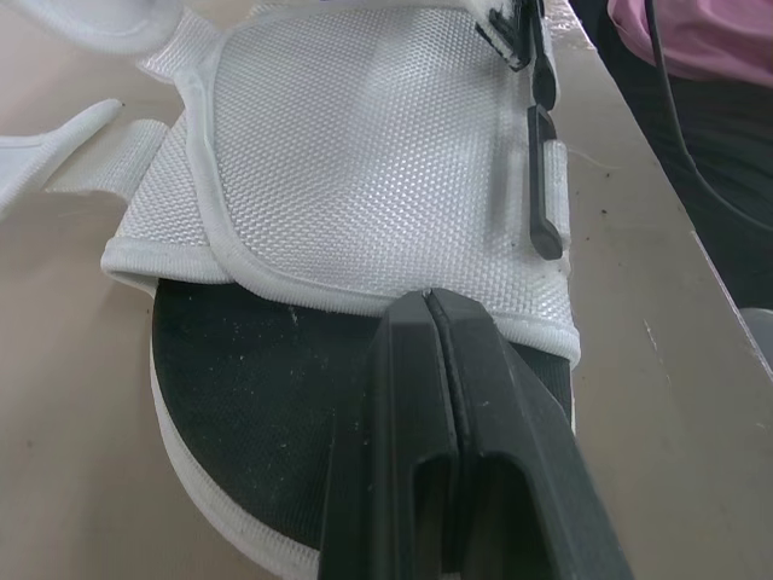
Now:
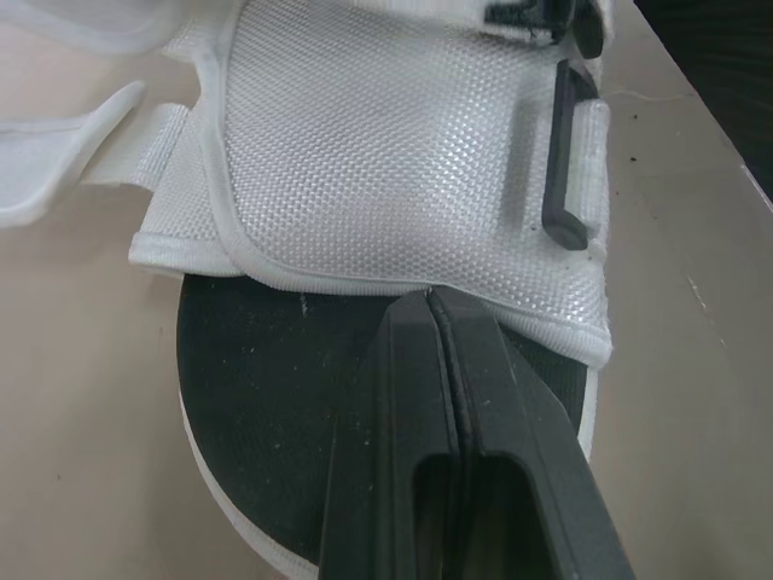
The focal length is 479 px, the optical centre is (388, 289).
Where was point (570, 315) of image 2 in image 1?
moved
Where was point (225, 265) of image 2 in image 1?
moved
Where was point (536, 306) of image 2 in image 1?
moved
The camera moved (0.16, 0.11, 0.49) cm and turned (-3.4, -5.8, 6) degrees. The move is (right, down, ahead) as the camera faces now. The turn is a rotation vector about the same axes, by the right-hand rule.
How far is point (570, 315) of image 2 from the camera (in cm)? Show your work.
Match in image 1: it moved, so can't triangulate
Depth ≈ 8.9 cm
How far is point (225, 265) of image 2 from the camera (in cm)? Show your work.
Match in image 1: it moved, so can't triangulate
Depth ≈ 10.3 cm
